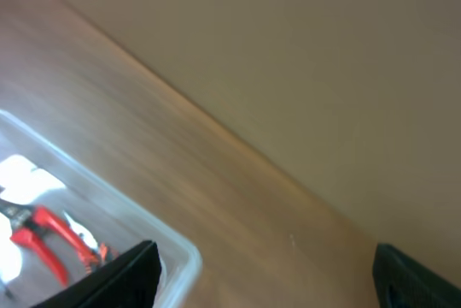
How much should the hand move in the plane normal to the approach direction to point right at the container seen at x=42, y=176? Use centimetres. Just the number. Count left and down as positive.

[32.5, 12.4]

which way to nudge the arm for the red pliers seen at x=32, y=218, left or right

left

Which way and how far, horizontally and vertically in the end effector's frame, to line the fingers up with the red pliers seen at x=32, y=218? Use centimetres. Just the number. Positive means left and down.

[31.6, 16.2]

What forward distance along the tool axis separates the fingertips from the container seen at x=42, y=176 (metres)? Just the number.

0.271

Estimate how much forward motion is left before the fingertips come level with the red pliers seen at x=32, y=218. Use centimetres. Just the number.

22.5

